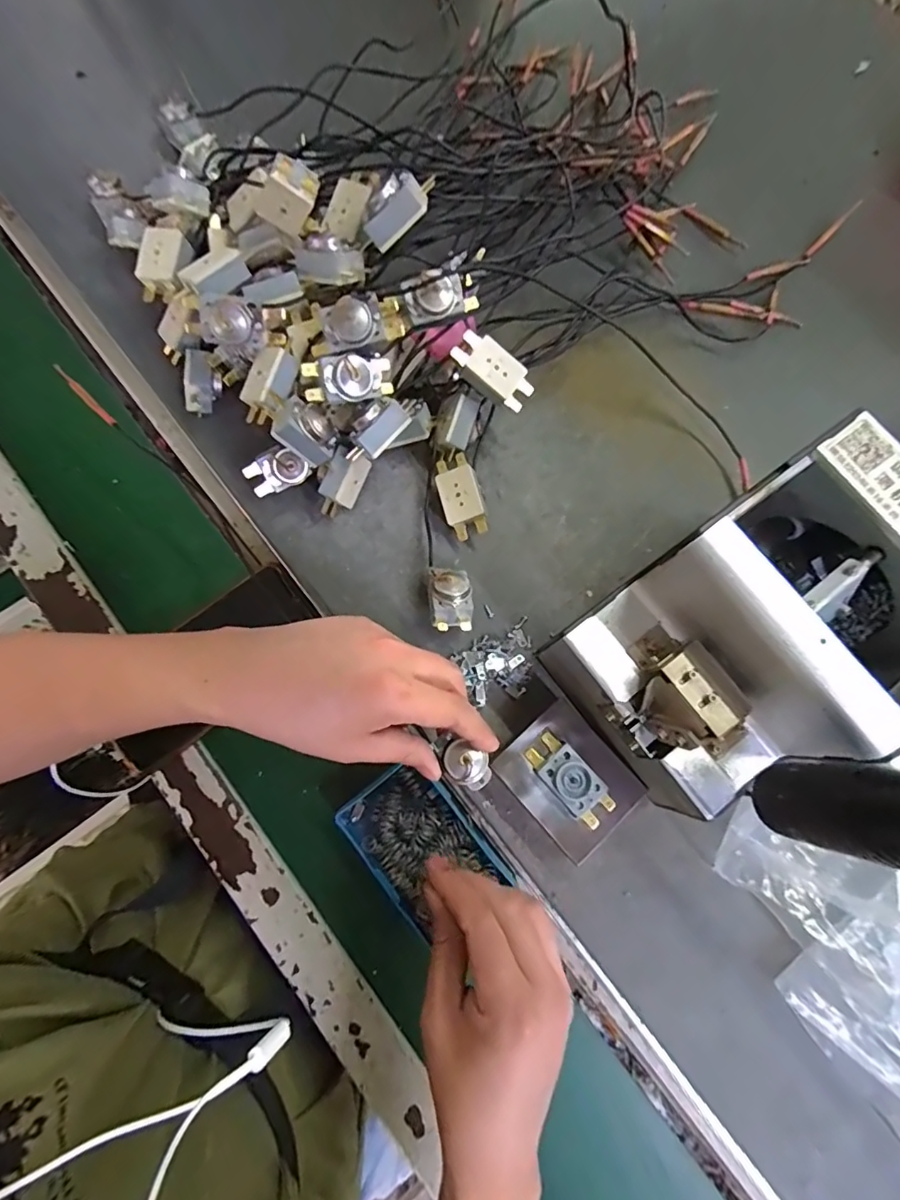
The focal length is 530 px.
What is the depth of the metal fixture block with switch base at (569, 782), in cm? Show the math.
Endpoints: (523, 732), (611, 832)
Actual span ≈ 8.7 cm
Apparent span = √((611 - 523)² + (832 - 732)²) = 133 px
Distance = focal length × actual span / apparent span = 530 × 8.7 / 133 = 34.7 cm
